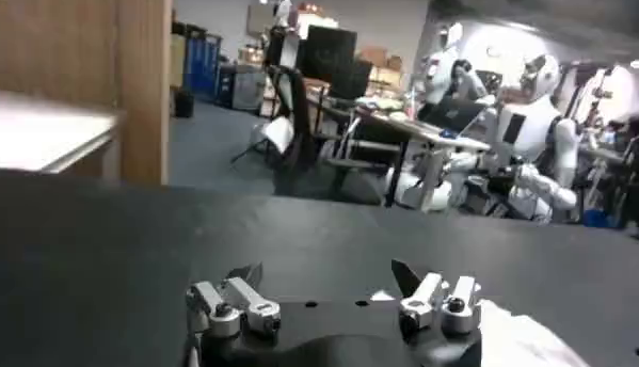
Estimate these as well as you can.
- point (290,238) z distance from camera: 18.1 inches.
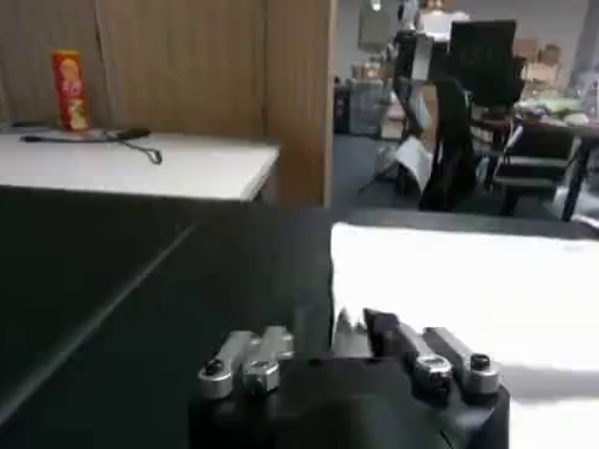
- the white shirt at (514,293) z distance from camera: 14.2 inches.
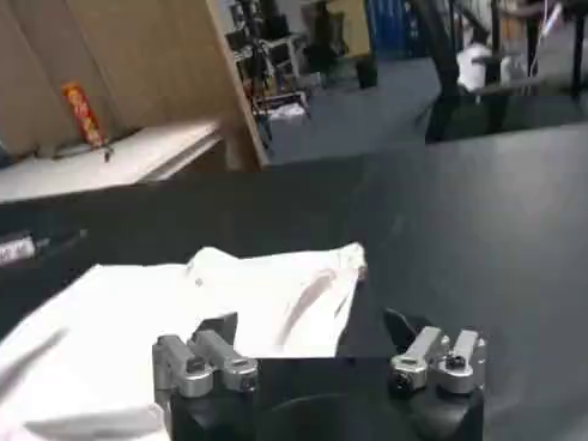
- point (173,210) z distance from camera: 23.5 inches.
